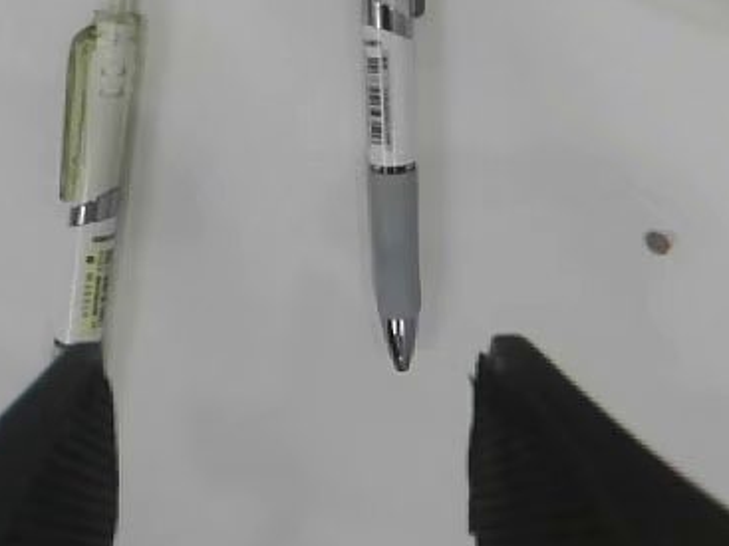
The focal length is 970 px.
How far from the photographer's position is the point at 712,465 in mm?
278

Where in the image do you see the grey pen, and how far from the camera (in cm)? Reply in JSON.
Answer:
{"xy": [384, 102], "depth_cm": 22.6}

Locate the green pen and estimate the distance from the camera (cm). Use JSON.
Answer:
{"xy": [98, 151], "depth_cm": 22.6}

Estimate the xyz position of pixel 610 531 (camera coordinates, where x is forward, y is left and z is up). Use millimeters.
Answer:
(81, -19, -20)

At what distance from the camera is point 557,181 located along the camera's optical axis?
0.808 feet

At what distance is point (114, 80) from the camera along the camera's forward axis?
0.723ft

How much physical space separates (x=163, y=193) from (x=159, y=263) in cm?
1.9

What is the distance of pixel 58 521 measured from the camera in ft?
0.31

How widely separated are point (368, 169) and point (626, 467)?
0.16 m

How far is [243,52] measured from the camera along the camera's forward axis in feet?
0.75

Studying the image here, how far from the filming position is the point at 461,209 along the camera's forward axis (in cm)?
24.8

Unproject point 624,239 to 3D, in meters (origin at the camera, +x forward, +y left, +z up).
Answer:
(0.253, -0.066, 0.009)

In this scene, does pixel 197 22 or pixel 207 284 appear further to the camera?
pixel 207 284

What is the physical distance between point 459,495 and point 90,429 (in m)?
0.19

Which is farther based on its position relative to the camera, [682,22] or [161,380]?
[161,380]

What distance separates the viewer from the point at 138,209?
9.52 inches

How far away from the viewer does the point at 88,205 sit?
23.0cm

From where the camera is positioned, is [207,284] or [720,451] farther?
[720,451]

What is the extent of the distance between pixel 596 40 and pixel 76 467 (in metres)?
0.17
